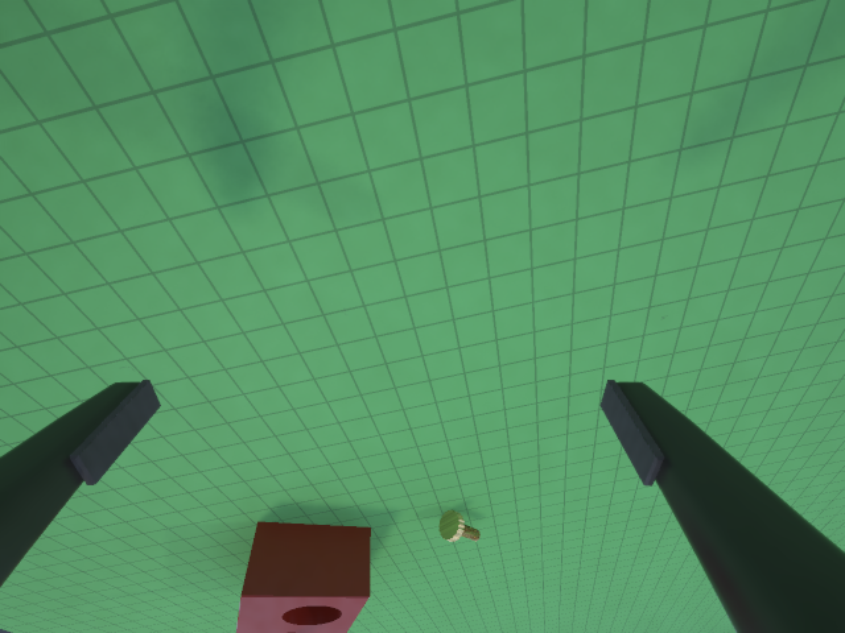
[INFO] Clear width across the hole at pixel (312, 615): 29 mm
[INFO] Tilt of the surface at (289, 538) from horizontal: 90°
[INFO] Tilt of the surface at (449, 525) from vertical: 0°
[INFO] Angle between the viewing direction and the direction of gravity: 39°
